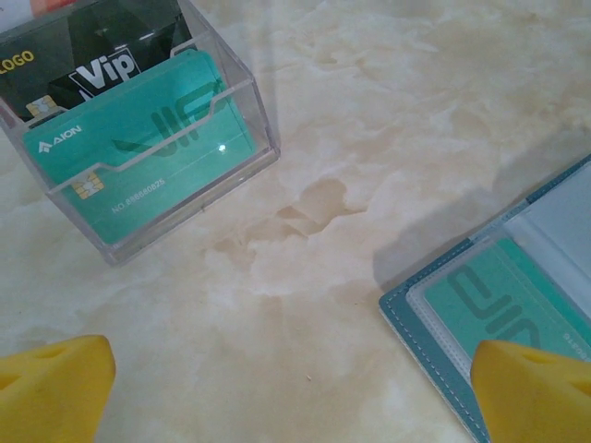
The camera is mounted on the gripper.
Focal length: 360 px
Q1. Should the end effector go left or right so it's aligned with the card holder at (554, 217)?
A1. Right.

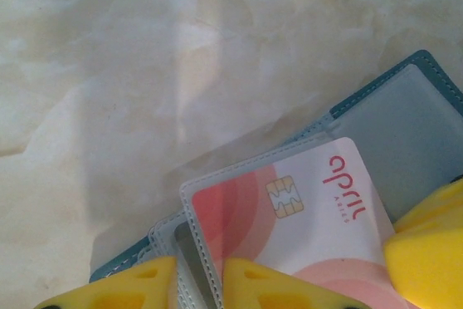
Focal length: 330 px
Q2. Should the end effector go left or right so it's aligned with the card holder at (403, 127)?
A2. Right.

